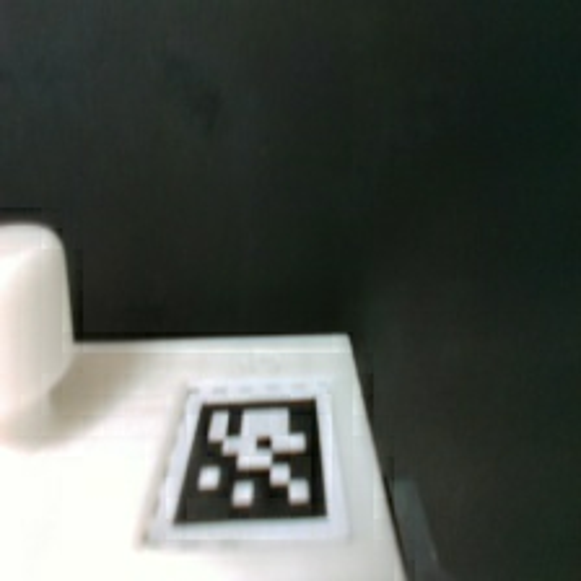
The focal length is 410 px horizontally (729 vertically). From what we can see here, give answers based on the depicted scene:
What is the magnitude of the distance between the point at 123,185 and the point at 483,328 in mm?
91

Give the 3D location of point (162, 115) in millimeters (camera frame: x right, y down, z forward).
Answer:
(-30, -22, 92)

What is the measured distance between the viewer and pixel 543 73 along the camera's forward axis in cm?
9.7

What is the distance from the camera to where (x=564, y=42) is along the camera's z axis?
9.6 cm

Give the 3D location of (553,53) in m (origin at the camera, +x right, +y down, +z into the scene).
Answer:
(0.061, -0.031, 0.096)

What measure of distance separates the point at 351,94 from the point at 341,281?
0.025 metres

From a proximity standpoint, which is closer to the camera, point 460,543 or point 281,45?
point 281,45

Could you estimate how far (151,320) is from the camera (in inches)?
3.90

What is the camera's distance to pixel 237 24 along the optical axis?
0.090 metres

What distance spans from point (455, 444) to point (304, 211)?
5.5 cm

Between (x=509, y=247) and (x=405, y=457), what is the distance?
0.040 meters

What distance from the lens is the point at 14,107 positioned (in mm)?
90

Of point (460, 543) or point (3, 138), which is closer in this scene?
point (3, 138)

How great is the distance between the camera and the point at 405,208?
3.92 inches

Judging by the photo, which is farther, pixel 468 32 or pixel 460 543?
pixel 460 543

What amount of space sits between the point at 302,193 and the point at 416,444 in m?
0.049

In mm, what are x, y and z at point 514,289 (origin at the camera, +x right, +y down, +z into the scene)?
(56, 0, 105)

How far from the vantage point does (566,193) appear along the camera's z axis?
10.2 centimetres

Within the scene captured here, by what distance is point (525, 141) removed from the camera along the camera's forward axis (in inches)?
3.90

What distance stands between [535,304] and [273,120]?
0.237 feet

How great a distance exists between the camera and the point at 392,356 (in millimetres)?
105
